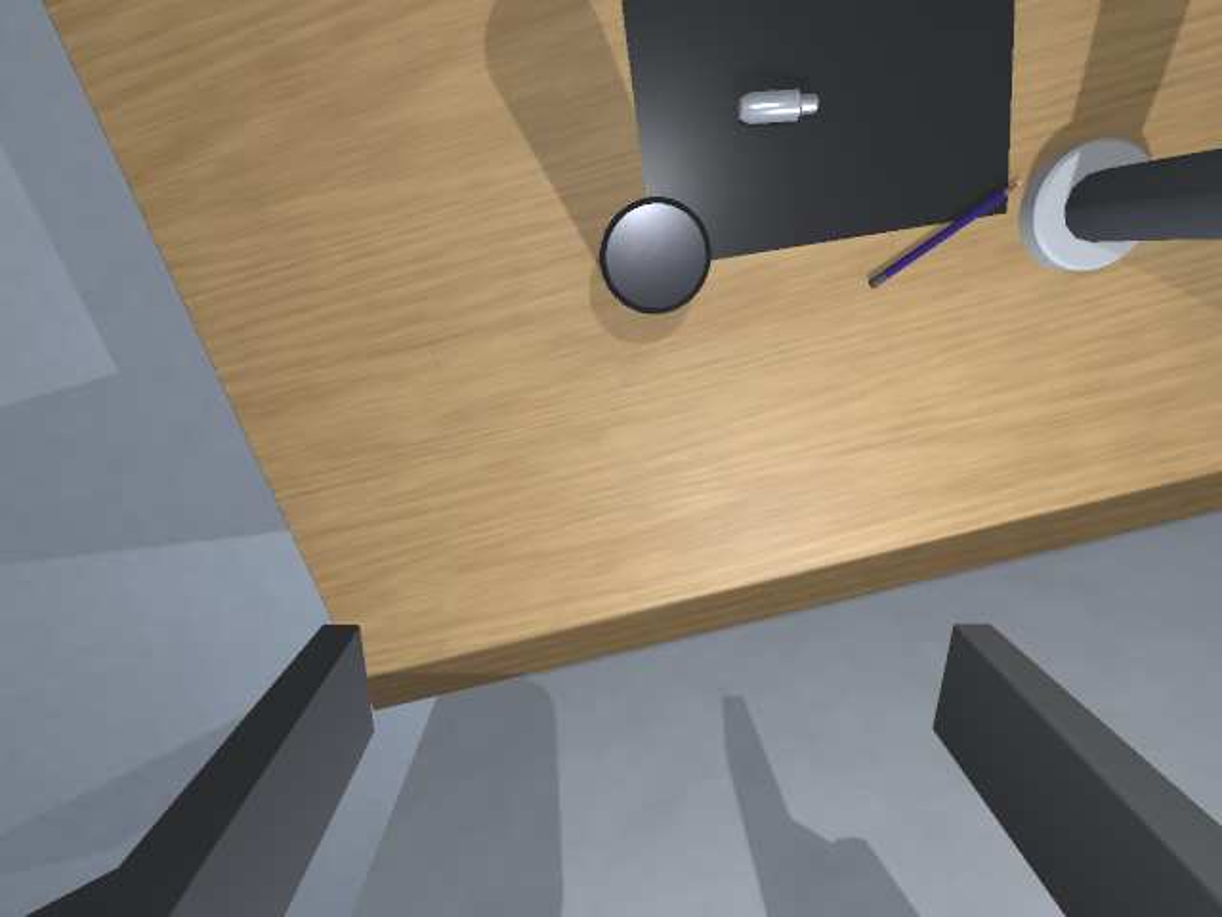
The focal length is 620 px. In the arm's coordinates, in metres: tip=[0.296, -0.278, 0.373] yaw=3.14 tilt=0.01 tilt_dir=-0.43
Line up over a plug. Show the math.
Plug: at (776, 106)
Spot straight below the gripper: (618, 356)
Offset right in the picture ≈ 0.109 m
Offset up in the picture ≈ 0.176 m
Picture right, in the arm's axes = (cos(yaw), sin(yaw)) = (cos(3.14), sin(3.14)) = (-1.000, 0.002)
Picture up, in the arm's axes = (-sin(yaw), cos(yaw)) = (-0.002, -1.000)
Move = offset right × picture right + offset up × picture up = 0.109 × (-1.000, 0.002) + 0.176 × (-0.002, -1.000) = (-0.109, -0.176) m
Target = tip + move = (0.296, -0.278) + (-0.109, -0.176) = (0.187, -0.454) m
Length of the move = √((-0.109)² + (-0.176)²) = 0.207 m
Lined up to begin with (within 0.02 m)? 0.207 ≥ 0.02, so no
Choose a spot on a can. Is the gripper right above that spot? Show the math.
Can: at (655, 255)
Spot straight below the gripper: (618, 356)
Offset right in the picture ≈ 0.020 m
Offset up in the picture ≈ 0.076 m
Picture right, in the arm's axes = (cos(yaw), sin(yaw)) = (cos(3.14), sin(3.14)) = (-1.000, 0.002)
Picture up, in the arm's axes = (-sin(yaw), cos(yaw)) = (-0.002, -1.000)
Move = offset right × picture right + offset up × picture up = 0.020 × (-1.000, 0.002) + 0.076 × (-0.002, -1.000) = (-0.020, -0.076) m
Target = tip + move = (0.296, -0.278) + (-0.020, -0.076) = (0.276, -0.354) m
Length of the move = √((-0.020)² + (-0.076)²) = 0.079 m
Lined up (within 0.02 m)? 0.079 ≥ 0.02, so no
